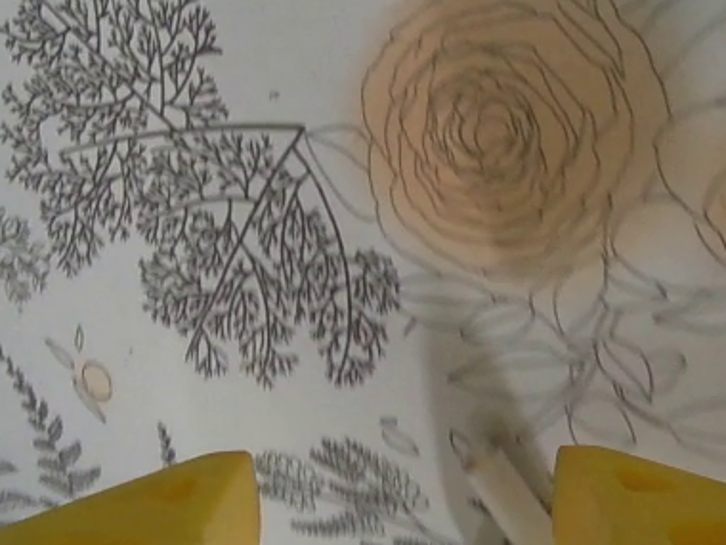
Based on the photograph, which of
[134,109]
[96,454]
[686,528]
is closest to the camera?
[686,528]

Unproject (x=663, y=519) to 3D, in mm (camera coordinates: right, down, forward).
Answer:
(29, 23, 72)

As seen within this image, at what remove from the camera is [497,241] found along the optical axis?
0.329ft

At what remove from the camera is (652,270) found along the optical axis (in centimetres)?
9.2

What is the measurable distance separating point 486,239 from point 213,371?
0.056 m

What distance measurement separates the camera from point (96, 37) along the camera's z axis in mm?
121

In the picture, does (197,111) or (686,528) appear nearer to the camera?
(686,528)

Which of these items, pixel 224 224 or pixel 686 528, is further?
pixel 224 224

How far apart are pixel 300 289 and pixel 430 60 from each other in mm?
41

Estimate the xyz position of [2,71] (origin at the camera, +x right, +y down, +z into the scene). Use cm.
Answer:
(-6.4, -3.6, 13.2)

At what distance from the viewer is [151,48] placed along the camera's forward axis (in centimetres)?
11.6

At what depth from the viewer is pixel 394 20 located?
0.097 m

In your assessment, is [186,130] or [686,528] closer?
[686,528]

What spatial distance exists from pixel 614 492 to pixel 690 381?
0.024 meters

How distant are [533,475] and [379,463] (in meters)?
0.025

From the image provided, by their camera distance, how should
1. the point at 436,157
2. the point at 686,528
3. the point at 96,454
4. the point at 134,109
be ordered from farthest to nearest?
the point at 96,454 → the point at 134,109 → the point at 436,157 → the point at 686,528

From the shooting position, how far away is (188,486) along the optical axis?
0.084 m

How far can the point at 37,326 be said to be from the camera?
0.484 ft

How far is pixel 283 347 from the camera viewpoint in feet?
0.399

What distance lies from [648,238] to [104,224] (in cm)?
9.0

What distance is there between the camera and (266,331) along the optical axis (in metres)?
0.122

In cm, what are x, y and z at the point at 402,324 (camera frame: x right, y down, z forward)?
(0.6, 0.7, 11.1)
